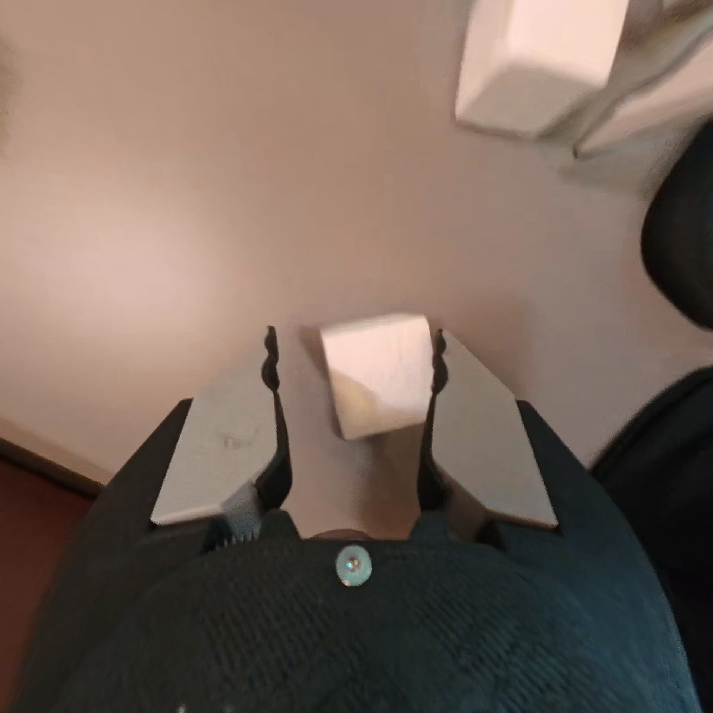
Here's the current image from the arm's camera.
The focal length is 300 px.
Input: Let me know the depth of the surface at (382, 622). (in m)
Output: Depth: 0.044 m.
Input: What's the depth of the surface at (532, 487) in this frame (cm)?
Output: Depth: 6.6 cm.
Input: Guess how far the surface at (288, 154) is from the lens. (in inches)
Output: Roughly 6.3 in.
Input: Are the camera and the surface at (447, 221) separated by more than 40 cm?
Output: No.
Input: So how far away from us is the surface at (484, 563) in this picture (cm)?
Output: The surface at (484, 563) sits about 5.0 cm away.
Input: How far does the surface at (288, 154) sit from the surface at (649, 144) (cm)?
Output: About 22.4 cm, straight-line.
